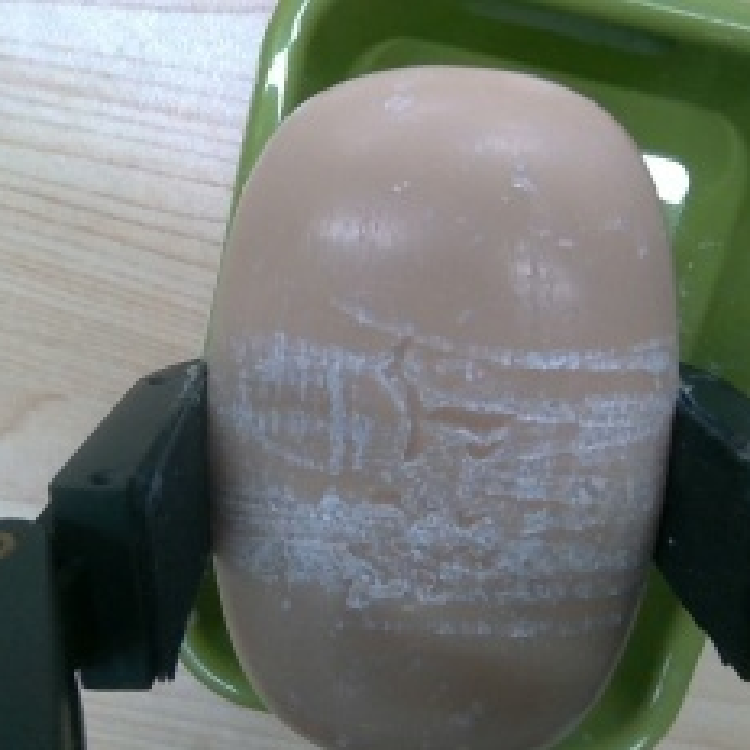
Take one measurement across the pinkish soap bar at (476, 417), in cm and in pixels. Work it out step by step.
Physical size: about 5.4 cm
Edges: (208, 417), (670, 417)
Size in the image = 670 - 208 = 462 px
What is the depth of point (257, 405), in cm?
7.8
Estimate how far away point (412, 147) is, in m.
0.07
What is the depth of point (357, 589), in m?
0.08
